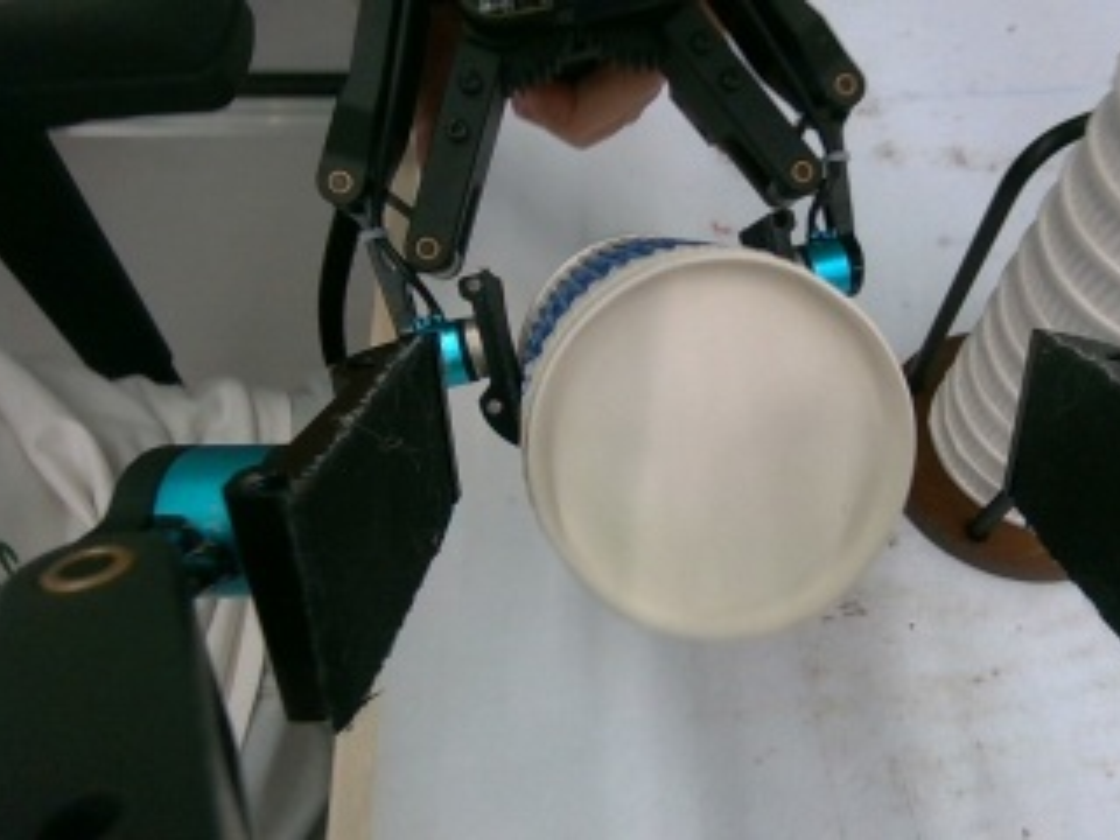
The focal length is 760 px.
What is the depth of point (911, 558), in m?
0.278
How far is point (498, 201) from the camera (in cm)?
37.0
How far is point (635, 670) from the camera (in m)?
0.254
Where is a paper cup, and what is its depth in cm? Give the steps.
Position in the image: (719, 414)
Edges: (717, 246), (717, 635)
Span in the image = 635 - 246 = 389 px
Actual span ~ 6.5 cm
Depth = focal length * actual span / span in the image = 760 * 6.5 / 389 = 12.7 cm
